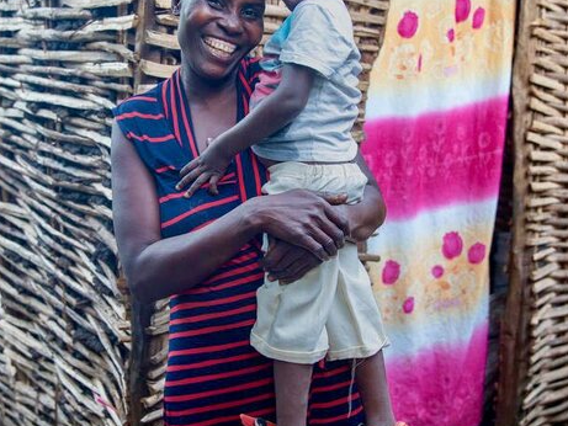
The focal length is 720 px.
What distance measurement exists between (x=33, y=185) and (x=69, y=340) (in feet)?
2.42

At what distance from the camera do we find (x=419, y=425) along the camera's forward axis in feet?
12.5

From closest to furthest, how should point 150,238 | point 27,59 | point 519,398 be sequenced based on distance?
point 150,238 → point 27,59 → point 519,398

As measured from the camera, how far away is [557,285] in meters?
3.88

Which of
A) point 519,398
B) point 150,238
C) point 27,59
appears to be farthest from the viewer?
point 519,398

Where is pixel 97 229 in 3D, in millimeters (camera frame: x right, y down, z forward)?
(-721, 64, 2767)

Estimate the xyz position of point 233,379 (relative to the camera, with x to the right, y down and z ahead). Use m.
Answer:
(-0.12, 0.39, 1.67)

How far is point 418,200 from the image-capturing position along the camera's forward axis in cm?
351

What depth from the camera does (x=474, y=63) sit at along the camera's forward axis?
351cm

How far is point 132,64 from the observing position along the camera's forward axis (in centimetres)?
243

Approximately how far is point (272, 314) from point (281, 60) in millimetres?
566

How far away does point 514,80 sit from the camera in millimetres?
3574

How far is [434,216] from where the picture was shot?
3577 mm

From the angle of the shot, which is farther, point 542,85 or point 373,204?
point 542,85

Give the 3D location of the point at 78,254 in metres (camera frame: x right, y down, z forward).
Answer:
(-0.86, 0.17, 2.99)

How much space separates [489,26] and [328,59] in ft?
7.15

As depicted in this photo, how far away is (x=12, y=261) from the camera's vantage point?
3.85 meters

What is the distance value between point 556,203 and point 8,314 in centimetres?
300

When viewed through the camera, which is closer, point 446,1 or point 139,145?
point 139,145

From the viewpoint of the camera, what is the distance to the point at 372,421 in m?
1.76

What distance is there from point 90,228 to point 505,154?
7.29ft

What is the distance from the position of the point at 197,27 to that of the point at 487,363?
10.1 feet

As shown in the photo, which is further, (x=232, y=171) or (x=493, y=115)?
(x=493, y=115)
